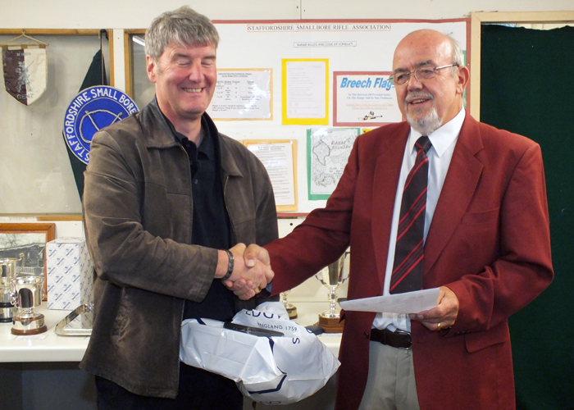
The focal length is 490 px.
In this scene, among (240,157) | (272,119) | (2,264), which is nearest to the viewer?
(240,157)

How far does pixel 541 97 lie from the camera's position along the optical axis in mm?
2541

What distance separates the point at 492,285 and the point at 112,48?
2.07 meters

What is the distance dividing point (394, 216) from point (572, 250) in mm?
1670

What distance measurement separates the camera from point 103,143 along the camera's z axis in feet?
4.45

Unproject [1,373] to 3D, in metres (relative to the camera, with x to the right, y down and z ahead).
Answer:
(-1.39, 0.82, 2.39)

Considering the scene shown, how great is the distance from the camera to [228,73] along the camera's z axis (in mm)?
2461

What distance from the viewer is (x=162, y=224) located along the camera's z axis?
1365 millimetres

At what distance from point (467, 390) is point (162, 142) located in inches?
43.0

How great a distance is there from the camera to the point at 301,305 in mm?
2457

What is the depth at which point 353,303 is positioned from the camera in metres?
1.16

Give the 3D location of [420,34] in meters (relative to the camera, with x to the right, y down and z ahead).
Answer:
(0.40, -0.51, 1.46)

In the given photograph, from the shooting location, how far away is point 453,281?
1.34 m

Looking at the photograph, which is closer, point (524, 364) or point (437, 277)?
point (437, 277)

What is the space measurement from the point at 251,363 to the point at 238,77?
161 centimetres

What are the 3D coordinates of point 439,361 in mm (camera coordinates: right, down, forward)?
(412, 423, 1327)

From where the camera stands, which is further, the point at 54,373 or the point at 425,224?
the point at 54,373

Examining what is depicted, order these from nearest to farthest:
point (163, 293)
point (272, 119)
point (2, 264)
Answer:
point (163, 293), point (2, 264), point (272, 119)

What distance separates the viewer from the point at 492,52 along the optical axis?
2.51 m

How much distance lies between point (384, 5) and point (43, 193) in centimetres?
200

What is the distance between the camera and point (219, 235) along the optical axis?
1.50m

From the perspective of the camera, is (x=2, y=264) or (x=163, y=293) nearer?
(x=163, y=293)

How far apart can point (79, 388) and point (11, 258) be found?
2.94 feet
